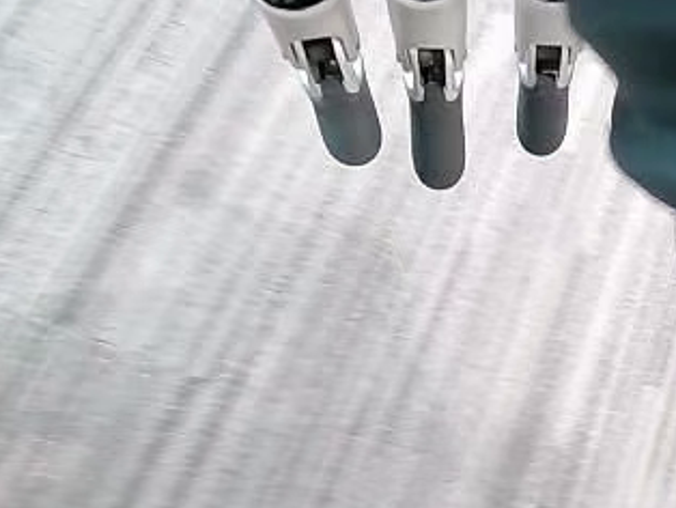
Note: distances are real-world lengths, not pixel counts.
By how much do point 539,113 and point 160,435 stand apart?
1.448 feet

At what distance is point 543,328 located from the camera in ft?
1.969

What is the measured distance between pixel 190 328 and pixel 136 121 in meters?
0.169

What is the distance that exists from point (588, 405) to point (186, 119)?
0.445m

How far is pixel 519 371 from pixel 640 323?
15.1cm

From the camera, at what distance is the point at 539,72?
147mm

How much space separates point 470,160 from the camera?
1.993ft

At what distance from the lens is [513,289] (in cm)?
59.9

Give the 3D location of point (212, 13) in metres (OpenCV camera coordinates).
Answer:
(-0.101, -0.201, 0.583)

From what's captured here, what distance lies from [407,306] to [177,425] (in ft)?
0.665

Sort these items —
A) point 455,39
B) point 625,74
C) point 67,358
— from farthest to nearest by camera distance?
point 67,358
point 455,39
point 625,74

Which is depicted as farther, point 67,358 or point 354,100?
point 67,358

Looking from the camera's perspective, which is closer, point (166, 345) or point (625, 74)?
point (625, 74)

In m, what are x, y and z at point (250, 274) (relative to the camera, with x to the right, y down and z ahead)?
(-0.067, 0.016, 0.556)

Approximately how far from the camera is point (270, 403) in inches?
21.38

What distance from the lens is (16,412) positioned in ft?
1.697

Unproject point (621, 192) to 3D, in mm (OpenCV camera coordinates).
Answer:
(297, -66, 642)

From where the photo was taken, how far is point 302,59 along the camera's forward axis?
0.458 feet

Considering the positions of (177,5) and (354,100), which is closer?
(354,100)

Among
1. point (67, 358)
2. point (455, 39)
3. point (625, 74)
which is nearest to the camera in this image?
point (625, 74)

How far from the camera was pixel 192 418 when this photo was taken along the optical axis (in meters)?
0.533

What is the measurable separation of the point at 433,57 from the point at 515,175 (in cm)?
50.0

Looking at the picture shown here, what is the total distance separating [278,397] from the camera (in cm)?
54.5
